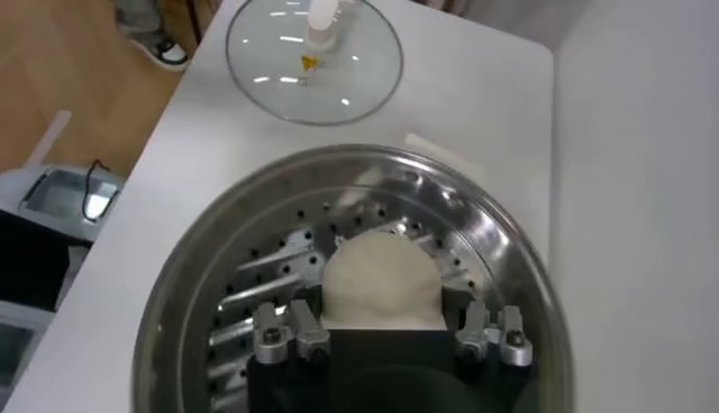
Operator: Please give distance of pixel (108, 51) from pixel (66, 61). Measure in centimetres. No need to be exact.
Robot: about 14 centimetres
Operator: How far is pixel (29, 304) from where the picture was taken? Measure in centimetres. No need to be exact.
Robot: about 81 centimetres
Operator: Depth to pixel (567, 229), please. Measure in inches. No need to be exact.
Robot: about 21 inches
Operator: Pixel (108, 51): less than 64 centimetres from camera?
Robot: no
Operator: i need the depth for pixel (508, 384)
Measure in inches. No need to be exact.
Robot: about 6 inches
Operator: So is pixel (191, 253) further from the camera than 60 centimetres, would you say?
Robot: no
